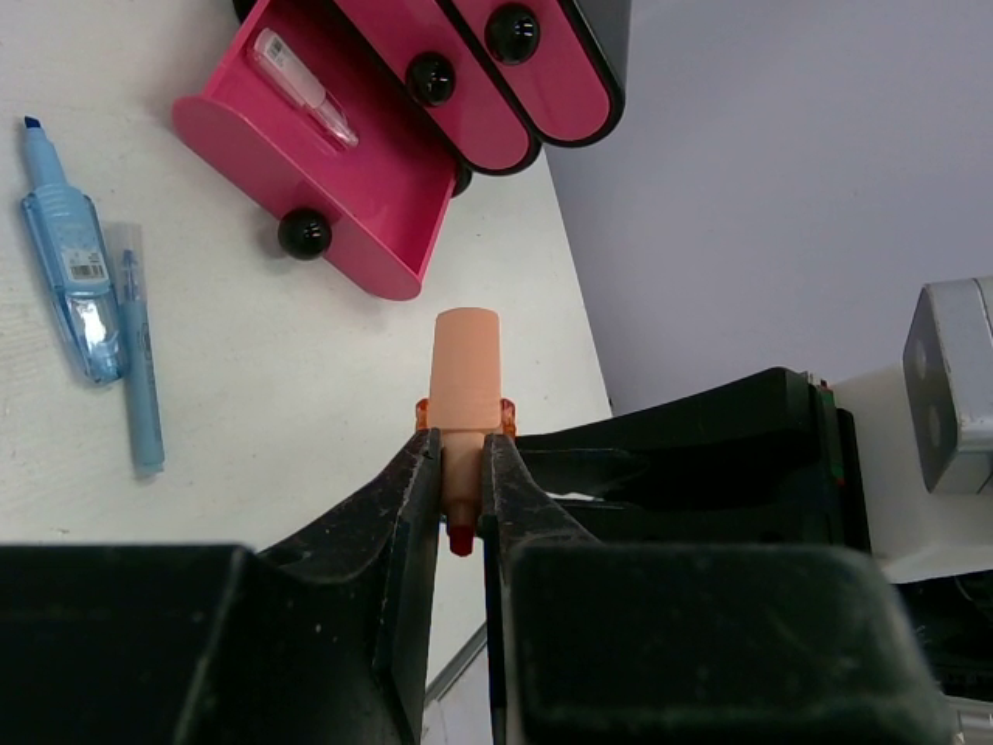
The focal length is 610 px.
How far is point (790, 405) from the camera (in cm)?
17.1
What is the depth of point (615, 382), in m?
0.80
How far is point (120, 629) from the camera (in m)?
0.03
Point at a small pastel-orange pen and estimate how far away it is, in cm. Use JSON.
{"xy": [463, 399], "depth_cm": 16.2}
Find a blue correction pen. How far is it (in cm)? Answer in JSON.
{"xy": [59, 216], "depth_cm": 25.7}
